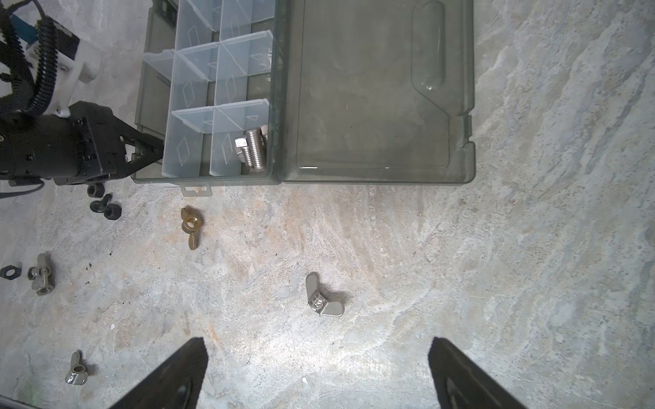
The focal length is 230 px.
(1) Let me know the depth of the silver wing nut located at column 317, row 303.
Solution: Around 24.7 centimeters.
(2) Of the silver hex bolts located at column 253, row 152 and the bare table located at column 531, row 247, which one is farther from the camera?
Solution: The silver hex bolts sits farther back.
